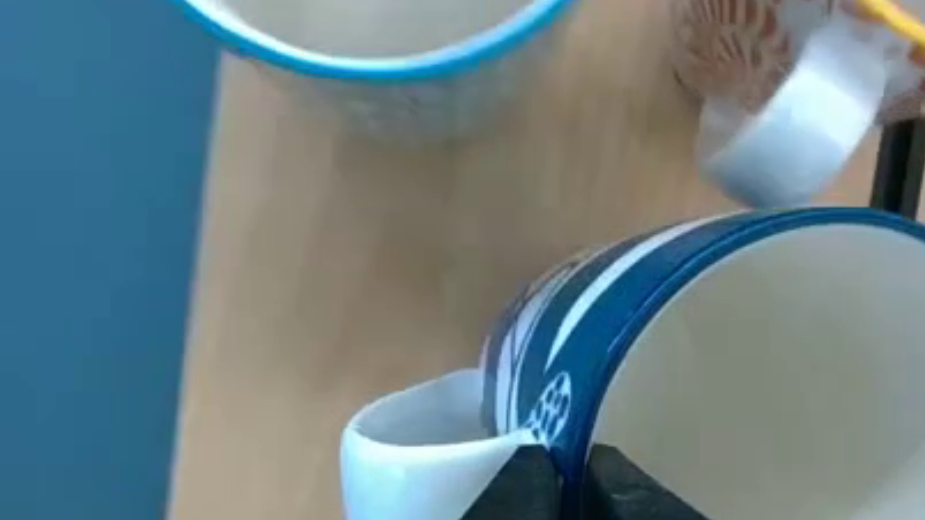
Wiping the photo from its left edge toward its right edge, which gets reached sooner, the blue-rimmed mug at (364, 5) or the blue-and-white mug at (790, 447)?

the blue-rimmed mug

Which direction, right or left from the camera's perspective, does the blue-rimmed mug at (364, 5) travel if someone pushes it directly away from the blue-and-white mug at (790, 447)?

left

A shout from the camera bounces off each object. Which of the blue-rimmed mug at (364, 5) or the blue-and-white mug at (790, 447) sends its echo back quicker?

the blue-and-white mug

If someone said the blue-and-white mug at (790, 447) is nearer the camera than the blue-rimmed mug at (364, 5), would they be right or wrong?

right

